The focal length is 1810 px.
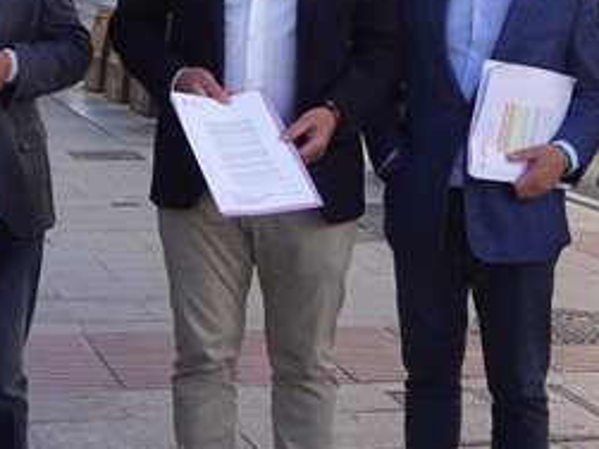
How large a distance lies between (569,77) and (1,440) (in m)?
1.74

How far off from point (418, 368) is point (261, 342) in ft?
9.04

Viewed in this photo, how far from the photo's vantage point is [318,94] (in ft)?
14.7

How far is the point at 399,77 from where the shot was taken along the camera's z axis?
4722 mm

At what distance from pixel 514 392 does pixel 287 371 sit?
1.93ft

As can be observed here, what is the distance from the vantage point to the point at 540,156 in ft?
14.9

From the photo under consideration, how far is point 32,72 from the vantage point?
4504 mm

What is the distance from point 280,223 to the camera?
14.8 ft

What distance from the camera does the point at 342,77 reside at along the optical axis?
14.7 feet

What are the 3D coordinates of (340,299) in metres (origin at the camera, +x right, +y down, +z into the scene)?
(0.10, 0.19, 4.67)

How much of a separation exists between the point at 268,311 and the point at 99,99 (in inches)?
605

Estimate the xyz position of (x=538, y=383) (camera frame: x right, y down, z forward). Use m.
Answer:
(0.62, 0.41, 4.70)

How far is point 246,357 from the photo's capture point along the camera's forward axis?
7203 mm

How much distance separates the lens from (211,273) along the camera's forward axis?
180 inches

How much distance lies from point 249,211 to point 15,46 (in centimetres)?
79

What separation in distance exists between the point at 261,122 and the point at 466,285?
78 centimetres

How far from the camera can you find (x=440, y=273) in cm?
472

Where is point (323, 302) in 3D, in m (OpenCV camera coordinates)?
(0.06, 0.20, 4.58)
